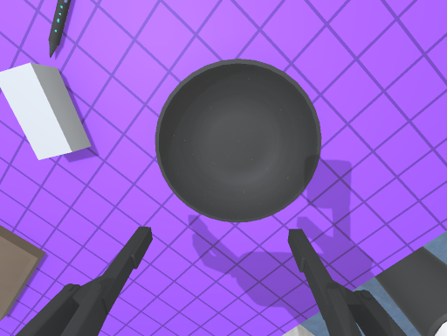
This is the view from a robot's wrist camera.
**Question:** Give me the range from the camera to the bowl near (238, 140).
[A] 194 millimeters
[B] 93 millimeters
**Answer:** [A] 194 millimeters

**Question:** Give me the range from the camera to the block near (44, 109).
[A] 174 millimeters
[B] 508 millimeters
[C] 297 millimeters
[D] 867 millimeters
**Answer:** [A] 174 millimeters

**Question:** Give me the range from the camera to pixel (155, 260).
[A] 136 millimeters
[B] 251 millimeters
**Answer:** [B] 251 millimeters

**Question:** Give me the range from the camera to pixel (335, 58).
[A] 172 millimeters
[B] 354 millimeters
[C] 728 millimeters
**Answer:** [A] 172 millimeters

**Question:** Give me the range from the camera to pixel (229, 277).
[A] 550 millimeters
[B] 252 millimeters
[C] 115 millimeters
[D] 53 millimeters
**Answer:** [B] 252 millimeters

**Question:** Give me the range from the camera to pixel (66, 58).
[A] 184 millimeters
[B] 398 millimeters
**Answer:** [A] 184 millimeters

